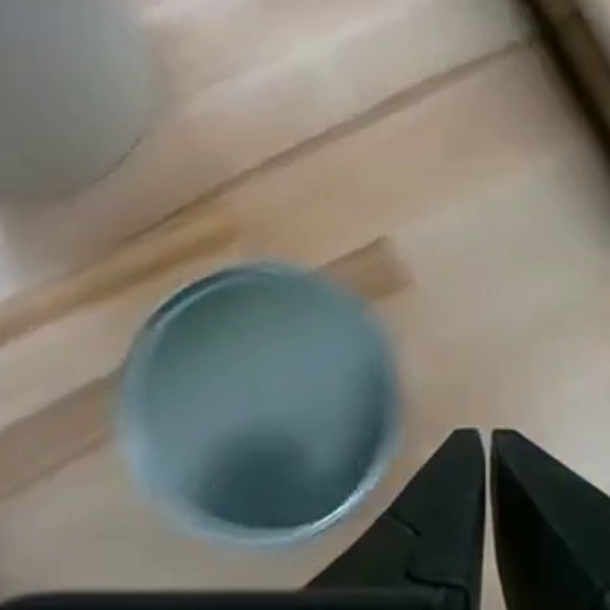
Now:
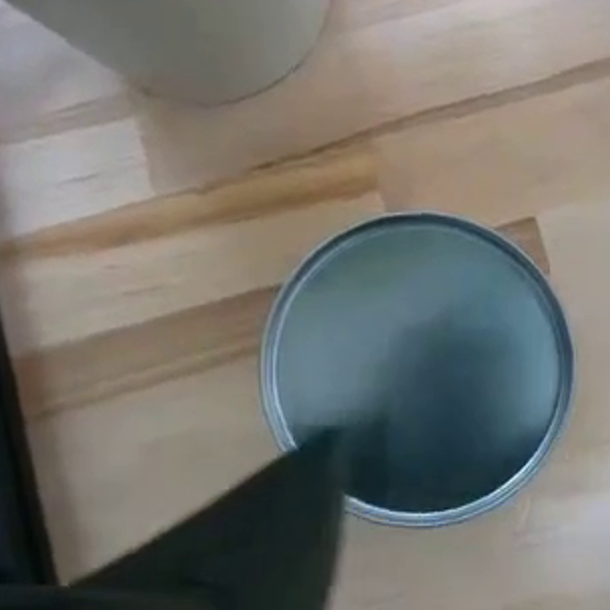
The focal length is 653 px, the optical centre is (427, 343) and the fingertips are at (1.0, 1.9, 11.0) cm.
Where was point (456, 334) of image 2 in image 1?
[295, 372]
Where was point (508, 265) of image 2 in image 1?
[322, 300]
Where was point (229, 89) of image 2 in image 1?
[74, 177]
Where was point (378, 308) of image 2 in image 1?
[221, 361]
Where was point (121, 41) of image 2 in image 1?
out of view
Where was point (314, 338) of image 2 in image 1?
[172, 400]
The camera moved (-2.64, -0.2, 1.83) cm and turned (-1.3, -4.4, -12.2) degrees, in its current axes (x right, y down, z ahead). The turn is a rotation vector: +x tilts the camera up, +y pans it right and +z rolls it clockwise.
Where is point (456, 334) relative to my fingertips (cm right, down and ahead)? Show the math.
In image 1: (295, 372)
Lens distortion: small
With the camera's turn undone = (295, 372) rotated by (1.3, 4.4, 12.2) degrees = (345, 334)
Disparity in x = 345 - 456 = -111 px
Pixels from centre = 345 - 427 = -82 px
Depth = (focal length * move right - pixels from centre * move ahead) / disparity = (653 * (-2.64) - (-82) * 1.83) / (-111) = (-1723.92 - (-150.06)) / (-111) = -1573.86 / (-111) = 14.2 cm
Right of the camera = (x - centre x) * depth / focal length = (456 - 427) * 14.2 / 653 = 0.6 cm
Down from the camera = (y - centre y) * depth / focal length = (334 - 343) * 14.2 / 653 = -0.2 cm
Offset = (right, down, depth) - fingertips = (0.6, -0.2, 14.2) - (1.0, 1.9, 11.0) = (-0.4, -2.1, 3.2) cm
Between the fingers? no
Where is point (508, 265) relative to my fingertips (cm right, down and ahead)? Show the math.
In image 1: (322, 300)
Lens distortion: small
With the camera's turn undone = (322, 300) rotated by (1.3, 4.4, 12.2) degrees = (385, 270)
Disparity in x = 385 - 508 = -123 px
Pixels from centre = 385 - 427 = -42 px
Depth = (focal length * move right - pixels from centre * move ahead) / disparity = (653 * (-2.64) - (-42) * 1.83) / (-123) = (-1723.92 - (-76.86)) / (-123) = -1647.06 / (-123) = 13.4 cm
Right of the camera = (x - centre x) * depth / focal length = (508 - 427) * 13.4 / 653 = 1.7 cm
Down from the camera = (y - centre y) * depth / focal length = (265 - 343) * 13.4 / 653 = -1.6 cm
Offset = (right, down, depth) - fingertips = (1.7, -1.6, 13.4) - (1.0, 1.9, 11.0) = (0.7, -3.5, 2.4) cm
Between the fingers? no
